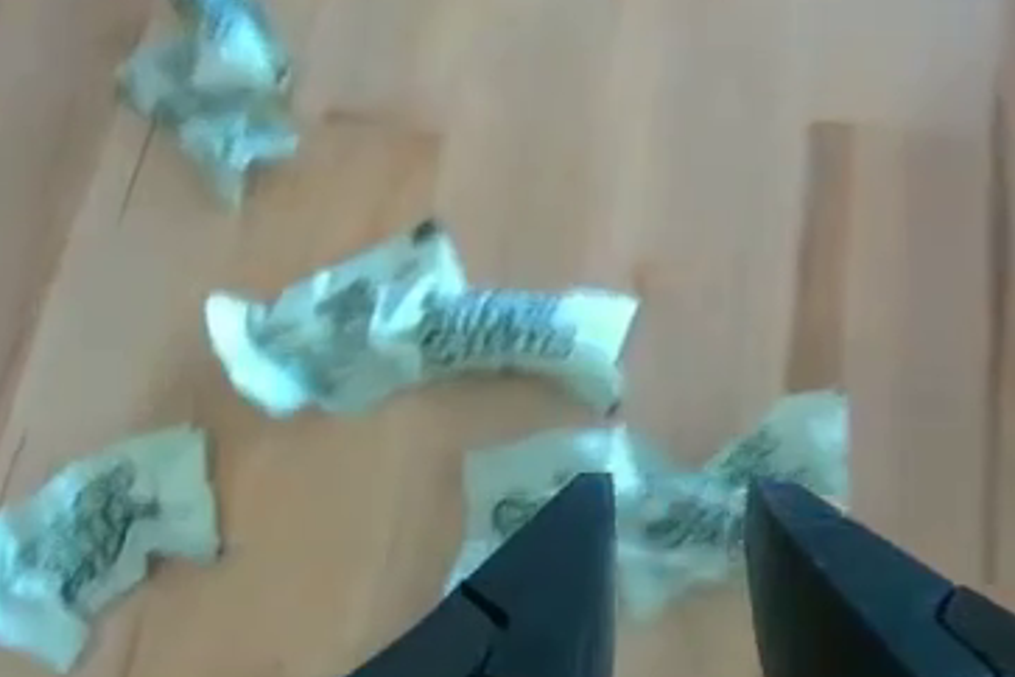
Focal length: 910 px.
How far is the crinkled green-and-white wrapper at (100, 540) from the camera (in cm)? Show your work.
Actual span ≈ 2.9 cm
Edges: (57, 472), (130, 588)
Span in pixels = √((130 − 57)² + (588 − 472)²) = 137 px
Depth = focal length × actual span / span in pixels = 910 × 2.9 / 137 = 19.3 cm
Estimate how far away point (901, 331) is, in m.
0.20
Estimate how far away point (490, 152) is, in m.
0.22
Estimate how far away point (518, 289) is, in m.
0.21
